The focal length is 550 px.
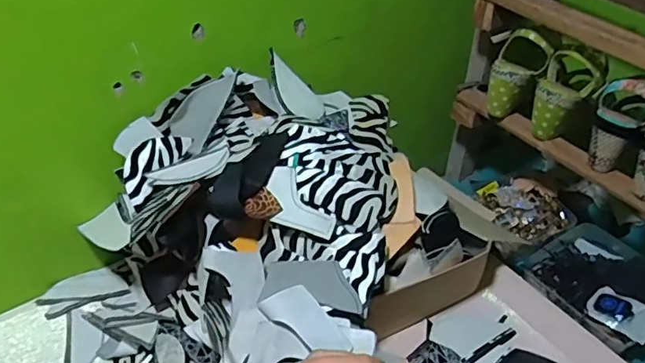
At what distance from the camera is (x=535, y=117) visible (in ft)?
2.770

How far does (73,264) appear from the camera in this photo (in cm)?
76.2

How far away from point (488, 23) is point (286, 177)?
46.2 cm

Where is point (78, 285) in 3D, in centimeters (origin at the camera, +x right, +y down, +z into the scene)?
(-32.6, 14.0, 75.2)

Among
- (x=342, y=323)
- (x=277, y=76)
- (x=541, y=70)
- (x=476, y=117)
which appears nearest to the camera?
(x=342, y=323)

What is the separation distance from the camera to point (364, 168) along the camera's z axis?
0.656 m

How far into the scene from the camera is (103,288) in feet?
2.446

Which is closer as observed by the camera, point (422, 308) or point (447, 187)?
point (422, 308)

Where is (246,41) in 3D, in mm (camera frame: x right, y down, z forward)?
(-99, -184, 724)

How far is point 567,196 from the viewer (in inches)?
45.78

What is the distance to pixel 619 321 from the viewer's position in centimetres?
80.4

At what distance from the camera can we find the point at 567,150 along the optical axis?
82.7 centimetres

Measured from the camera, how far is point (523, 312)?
2.395ft

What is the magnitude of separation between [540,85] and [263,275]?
1.667 ft

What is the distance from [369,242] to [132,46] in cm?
35.2

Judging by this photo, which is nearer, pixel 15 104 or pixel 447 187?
pixel 15 104

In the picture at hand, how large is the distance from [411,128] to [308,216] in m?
0.481

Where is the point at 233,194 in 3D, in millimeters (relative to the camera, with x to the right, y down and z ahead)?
(-95, 13, 595)

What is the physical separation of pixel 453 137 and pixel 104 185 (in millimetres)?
670

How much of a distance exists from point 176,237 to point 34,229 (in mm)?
227

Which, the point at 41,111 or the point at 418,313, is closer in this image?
the point at 41,111

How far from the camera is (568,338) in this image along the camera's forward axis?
0.693 meters

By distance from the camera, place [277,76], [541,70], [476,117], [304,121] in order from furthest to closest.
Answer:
[476,117]
[541,70]
[277,76]
[304,121]
